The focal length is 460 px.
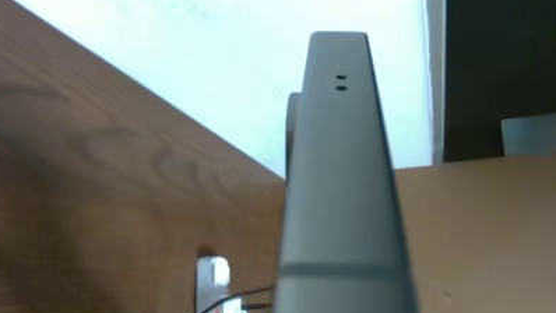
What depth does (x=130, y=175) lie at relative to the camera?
563 millimetres

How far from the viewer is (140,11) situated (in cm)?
46.2

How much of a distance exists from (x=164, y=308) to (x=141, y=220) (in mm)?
118

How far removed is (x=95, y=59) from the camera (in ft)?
1.750

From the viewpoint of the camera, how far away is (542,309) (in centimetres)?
83.7

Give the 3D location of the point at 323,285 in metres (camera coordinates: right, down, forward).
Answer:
(0.006, 0.018, 0.063)

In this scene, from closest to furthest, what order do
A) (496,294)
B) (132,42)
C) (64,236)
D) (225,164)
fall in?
1. (64,236)
2. (132,42)
3. (225,164)
4. (496,294)

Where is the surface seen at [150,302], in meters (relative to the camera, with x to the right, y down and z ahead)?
(-0.154, 0.179, 0.566)

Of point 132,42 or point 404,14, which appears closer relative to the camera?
point 404,14

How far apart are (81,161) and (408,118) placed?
49.7 cm

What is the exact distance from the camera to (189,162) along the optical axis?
0.696 m

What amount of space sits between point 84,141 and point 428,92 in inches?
18.10

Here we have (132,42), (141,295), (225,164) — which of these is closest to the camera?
(132,42)

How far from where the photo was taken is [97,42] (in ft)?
1.683

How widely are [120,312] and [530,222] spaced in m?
0.792

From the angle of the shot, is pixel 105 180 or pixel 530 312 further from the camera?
pixel 530 312

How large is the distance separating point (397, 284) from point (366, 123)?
0.133ft

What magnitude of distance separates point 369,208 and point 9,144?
0.416 meters

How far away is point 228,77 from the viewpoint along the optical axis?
0.595m

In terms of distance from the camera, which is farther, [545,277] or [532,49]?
[545,277]

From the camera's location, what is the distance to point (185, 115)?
2.311 ft

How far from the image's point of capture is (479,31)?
642 millimetres

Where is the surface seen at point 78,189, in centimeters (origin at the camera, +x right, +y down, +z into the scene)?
(-19.8, 3.4, 48.1)
